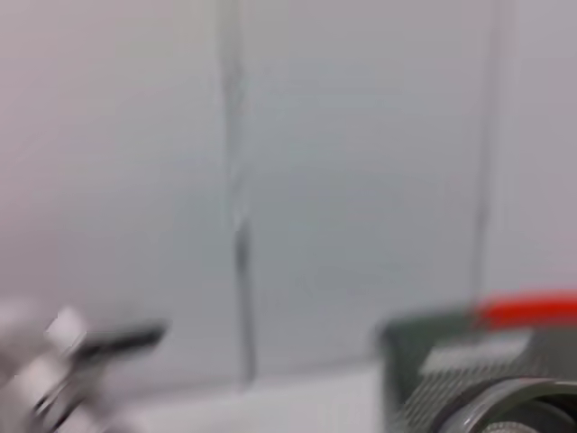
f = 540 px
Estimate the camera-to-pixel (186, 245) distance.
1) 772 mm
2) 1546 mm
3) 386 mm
1)
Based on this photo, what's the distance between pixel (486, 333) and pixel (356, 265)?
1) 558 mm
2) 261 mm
2)
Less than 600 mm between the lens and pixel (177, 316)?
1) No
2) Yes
1)
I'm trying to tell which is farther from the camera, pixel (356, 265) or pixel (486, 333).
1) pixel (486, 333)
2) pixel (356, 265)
2)
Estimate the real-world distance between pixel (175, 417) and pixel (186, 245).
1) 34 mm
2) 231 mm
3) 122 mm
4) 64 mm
2)
